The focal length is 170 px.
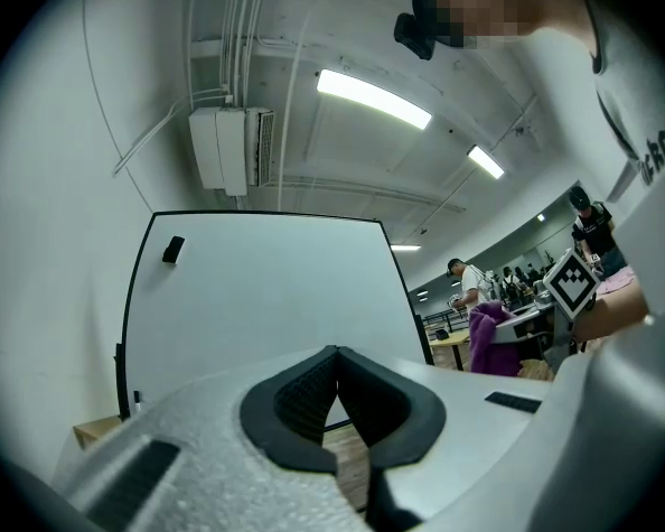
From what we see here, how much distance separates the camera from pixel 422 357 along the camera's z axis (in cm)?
62.8

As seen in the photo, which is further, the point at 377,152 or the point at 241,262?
the point at 377,152

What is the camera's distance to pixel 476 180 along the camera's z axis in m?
2.751

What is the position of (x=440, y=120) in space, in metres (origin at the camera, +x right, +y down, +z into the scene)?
(1.539, -2.079, 1.685)

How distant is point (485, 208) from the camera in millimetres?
3221

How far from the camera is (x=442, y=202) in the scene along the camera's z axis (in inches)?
133.94

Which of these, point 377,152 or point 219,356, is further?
point 377,152

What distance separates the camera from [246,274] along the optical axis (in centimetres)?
57.2

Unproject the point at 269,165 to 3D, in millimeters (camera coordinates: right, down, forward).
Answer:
(-711, -1126, 1655)

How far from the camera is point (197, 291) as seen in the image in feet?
1.589

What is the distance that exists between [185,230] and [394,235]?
4620 millimetres

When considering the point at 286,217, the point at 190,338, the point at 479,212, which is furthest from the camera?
the point at 479,212

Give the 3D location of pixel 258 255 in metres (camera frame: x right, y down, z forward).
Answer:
(-0.286, -0.038, 0.618)

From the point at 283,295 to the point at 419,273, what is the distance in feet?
19.644

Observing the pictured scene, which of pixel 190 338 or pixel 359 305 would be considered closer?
pixel 190 338

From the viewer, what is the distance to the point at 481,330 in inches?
7.45

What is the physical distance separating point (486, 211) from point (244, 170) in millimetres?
5083

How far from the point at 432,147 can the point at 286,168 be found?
7.711 ft

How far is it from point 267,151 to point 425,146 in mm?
2365

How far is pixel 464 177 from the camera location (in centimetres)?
275.0

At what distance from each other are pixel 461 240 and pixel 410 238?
1.498 meters

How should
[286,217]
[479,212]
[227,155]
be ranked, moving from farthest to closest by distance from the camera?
[479,212] > [227,155] > [286,217]

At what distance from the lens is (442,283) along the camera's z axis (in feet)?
15.912
